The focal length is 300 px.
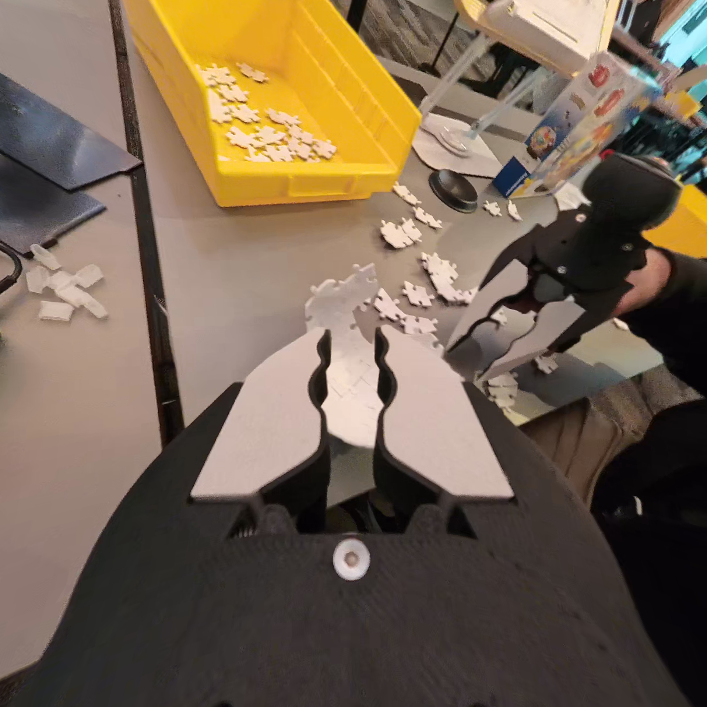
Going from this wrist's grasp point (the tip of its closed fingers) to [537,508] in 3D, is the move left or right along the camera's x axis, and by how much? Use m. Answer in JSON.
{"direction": "right", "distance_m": 0.037}

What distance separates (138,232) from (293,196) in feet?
0.47

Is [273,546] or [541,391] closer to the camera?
[273,546]

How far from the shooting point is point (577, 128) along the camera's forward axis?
1.442 ft

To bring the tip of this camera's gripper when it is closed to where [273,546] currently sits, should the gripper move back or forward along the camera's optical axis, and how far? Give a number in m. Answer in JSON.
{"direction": "back", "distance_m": 0.092}

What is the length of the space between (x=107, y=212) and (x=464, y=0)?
1.466 ft

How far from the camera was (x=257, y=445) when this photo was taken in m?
0.07

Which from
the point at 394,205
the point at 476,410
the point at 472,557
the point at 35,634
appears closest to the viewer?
the point at 472,557

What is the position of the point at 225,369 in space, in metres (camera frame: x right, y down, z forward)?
(-0.096, 0.012, 0.221)

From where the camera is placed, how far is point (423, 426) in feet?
0.26

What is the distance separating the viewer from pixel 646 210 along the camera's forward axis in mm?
163

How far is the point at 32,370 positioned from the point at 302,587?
244 millimetres

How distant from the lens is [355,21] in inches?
64.05

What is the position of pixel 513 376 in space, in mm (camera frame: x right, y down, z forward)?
(178, 26, 329)

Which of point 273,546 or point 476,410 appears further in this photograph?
point 476,410

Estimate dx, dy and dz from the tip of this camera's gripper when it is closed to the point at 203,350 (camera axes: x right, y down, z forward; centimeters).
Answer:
(-11.3, 0.8, 7.9)

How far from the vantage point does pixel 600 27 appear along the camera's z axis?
443 mm

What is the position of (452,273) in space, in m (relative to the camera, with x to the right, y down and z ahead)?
(0.123, -0.100, 0.371)

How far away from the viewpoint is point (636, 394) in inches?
67.83

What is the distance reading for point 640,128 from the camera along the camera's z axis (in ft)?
10.29

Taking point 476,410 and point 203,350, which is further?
point 203,350

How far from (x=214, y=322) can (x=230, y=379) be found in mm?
50

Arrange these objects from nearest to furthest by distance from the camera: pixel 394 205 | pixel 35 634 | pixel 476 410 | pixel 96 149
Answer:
pixel 476 410 → pixel 35 634 → pixel 96 149 → pixel 394 205

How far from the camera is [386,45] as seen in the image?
267.8 cm

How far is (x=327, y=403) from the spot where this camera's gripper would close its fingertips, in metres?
0.10

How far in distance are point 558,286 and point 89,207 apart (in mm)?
405

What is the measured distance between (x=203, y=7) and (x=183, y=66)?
0.833ft
